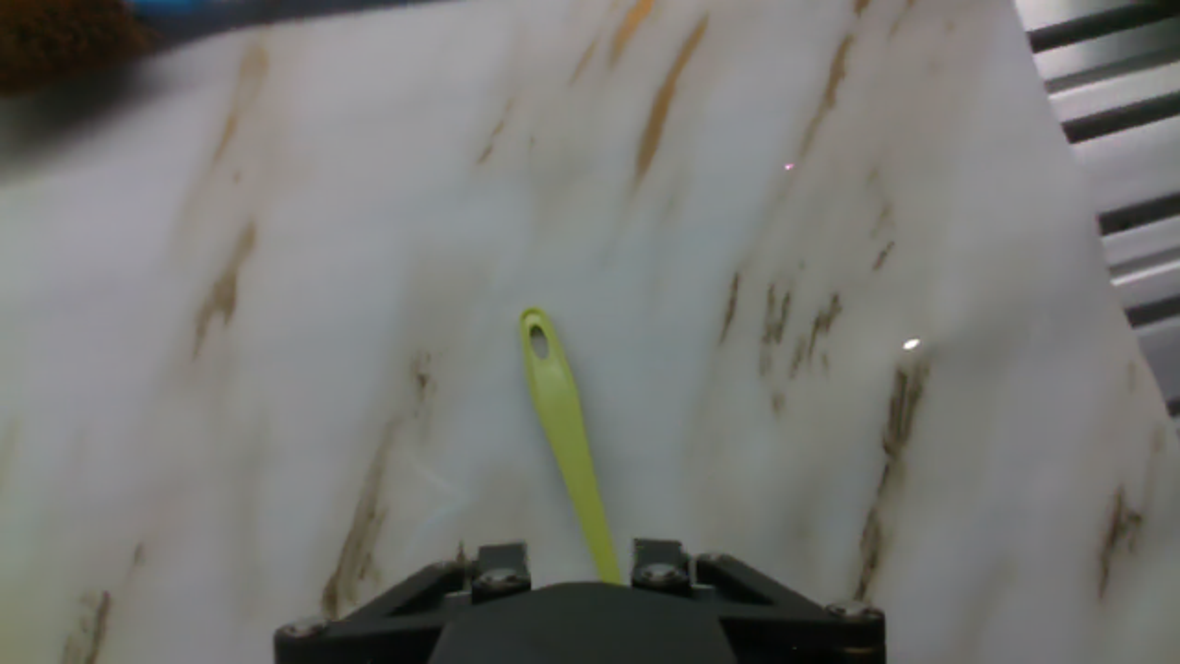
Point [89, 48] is 2.6 cm above the tabletop.
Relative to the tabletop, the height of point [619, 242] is 0.0 cm.
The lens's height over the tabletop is 32.2 cm.
